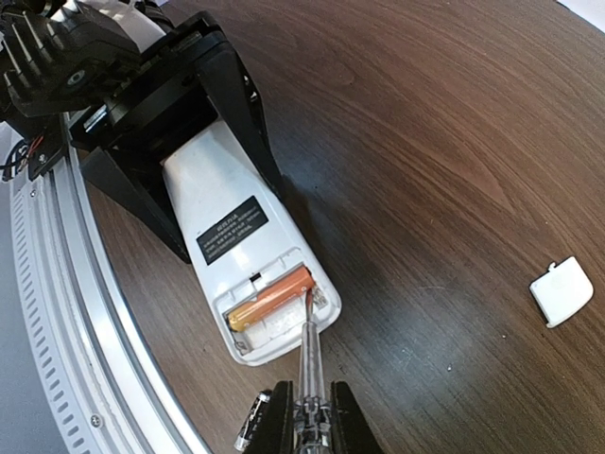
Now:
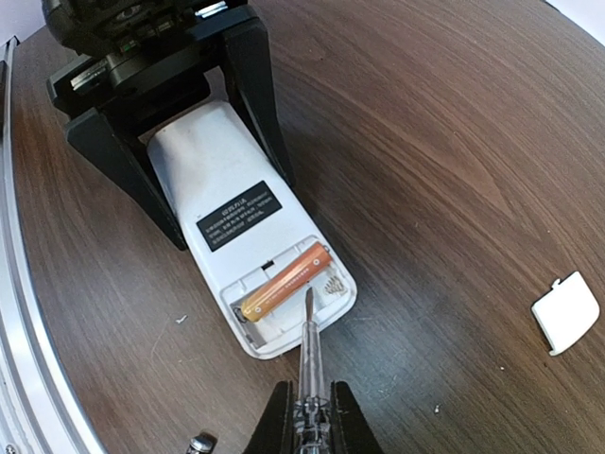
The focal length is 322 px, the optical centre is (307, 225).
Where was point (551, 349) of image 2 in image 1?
[547, 322]
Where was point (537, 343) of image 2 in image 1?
[535, 317]
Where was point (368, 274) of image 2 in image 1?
[394, 262]
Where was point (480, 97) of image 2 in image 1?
[488, 108]
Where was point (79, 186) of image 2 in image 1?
hidden
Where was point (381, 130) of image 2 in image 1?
[402, 144]
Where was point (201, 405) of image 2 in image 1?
[266, 366]
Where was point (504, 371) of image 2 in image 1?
[505, 338]
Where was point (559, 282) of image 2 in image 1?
[554, 265]
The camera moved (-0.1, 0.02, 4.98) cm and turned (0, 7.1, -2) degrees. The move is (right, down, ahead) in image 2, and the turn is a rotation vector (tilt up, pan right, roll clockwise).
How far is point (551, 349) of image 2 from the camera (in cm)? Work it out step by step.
In image 1: (547, 322)
Lens distortion: too large to triangulate
Estimated depth ≈ 13.7 cm
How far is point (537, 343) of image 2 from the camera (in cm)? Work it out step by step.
In image 1: (535, 317)
Lens distortion: too large to triangulate
Estimated depth ≈ 13.9 cm
